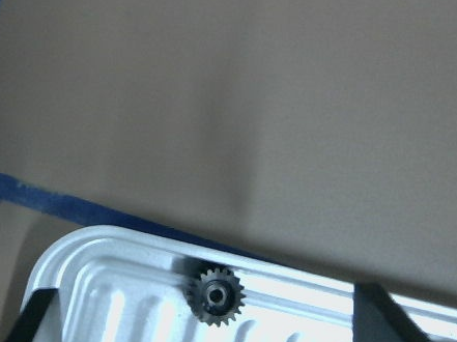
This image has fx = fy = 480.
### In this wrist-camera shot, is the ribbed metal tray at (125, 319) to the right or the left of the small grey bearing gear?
left

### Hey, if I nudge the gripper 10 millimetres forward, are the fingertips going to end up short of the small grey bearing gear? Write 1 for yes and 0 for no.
1

